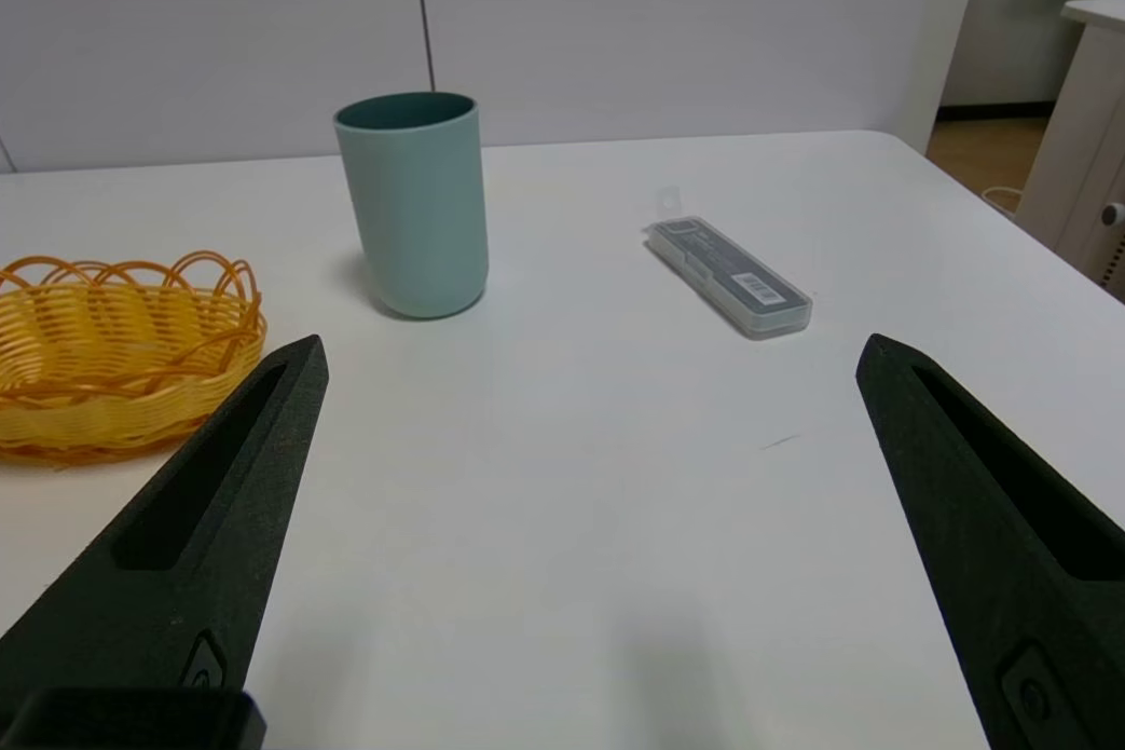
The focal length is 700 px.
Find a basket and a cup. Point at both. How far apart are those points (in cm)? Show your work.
Basket: at (50, 357), depth ≈ 35.2 cm
Cup: at (414, 204), depth ≈ 34.3 cm
Difference across the image ≈ 20.1 cm
Depth difference = 35.2 − 34.3 = 0.9 cm
Total distance = √(difference across the image² + depth difference²) = √(20.1² + 0.9²) = 20.1 cm
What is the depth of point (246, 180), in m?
0.586
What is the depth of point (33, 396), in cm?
30.3
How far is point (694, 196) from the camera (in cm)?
51.1
